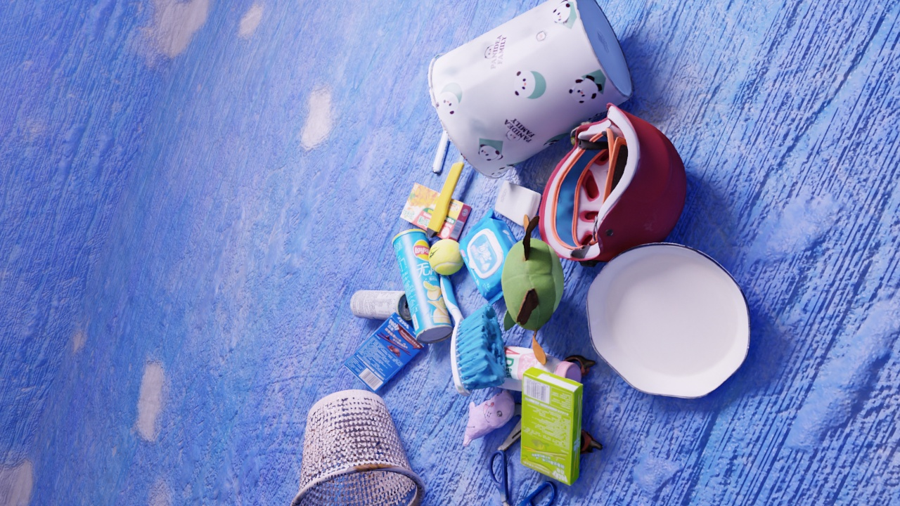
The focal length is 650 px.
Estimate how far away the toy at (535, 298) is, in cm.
94.0
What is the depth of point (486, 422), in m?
1.012
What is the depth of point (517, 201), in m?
1.062
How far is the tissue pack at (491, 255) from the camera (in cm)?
110.7
